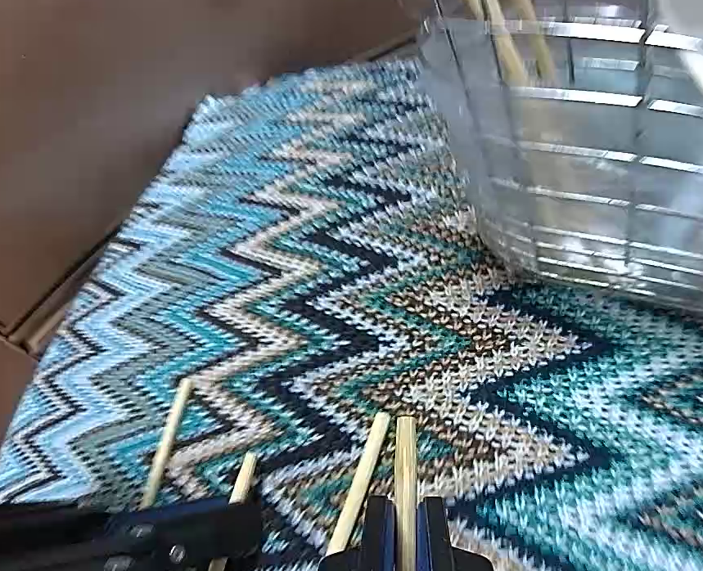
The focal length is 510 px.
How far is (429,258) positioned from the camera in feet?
0.707

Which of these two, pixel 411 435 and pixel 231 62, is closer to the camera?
pixel 411 435

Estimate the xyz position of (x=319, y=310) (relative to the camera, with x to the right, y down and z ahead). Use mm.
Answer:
(-14, 11, 221)

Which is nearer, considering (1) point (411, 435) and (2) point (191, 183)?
(1) point (411, 435)

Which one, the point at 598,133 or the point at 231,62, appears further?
the point at 231,62

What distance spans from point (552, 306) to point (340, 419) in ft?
0.301

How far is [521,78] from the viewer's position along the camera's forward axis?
120 millimetres

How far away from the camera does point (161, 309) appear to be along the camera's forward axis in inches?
10.60

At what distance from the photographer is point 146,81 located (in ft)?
1.209

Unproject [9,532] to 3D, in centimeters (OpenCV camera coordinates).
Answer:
(-11.9, 7.5, 12.6)

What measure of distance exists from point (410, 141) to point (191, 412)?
17.9cm

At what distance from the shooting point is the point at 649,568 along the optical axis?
114 mm

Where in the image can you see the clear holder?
(645, 186)

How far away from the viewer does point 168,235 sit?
31.1 centimetres

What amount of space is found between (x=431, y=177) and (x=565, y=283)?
94 millimetres

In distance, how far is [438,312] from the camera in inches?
7.78

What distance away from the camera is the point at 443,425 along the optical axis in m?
0.169

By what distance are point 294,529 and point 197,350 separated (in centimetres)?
10.7
